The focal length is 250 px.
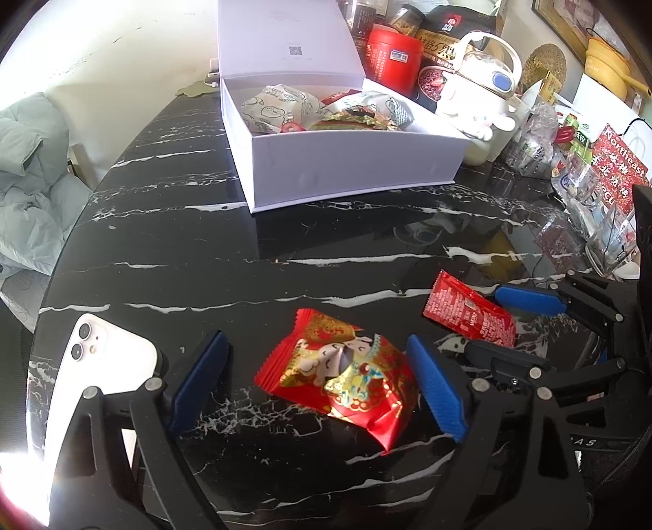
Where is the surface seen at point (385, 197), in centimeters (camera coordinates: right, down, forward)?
(5.9, -5.6, 21.0)

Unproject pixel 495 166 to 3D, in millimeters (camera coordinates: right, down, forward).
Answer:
(304, -162, 328)

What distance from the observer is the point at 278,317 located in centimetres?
13.2

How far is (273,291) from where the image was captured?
14.1 centimetres

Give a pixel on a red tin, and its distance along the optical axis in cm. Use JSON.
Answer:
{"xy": [393, 57], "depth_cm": 30.0}

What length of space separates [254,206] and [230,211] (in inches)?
0.77

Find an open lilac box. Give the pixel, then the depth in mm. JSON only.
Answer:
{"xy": [351, 171], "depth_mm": 185}

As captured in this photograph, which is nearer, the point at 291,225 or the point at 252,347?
the point at 252,347

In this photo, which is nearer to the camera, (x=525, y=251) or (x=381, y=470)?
(x=381, y=470)

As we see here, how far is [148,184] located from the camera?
189mm

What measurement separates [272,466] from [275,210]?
0.164 meters

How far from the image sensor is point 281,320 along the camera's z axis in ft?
0.431

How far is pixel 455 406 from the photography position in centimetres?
6.1

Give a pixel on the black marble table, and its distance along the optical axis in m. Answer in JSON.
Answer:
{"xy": [204, 253], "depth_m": 0.151}

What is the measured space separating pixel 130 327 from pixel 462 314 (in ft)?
0.666

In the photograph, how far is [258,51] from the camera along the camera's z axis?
0.836 ft

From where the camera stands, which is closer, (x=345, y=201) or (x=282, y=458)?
(x=282, y=458)

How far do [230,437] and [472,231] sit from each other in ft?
0.795

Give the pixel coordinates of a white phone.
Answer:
(94, 367)

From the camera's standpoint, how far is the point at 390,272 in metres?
0.160

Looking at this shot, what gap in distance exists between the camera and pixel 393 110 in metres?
0.261
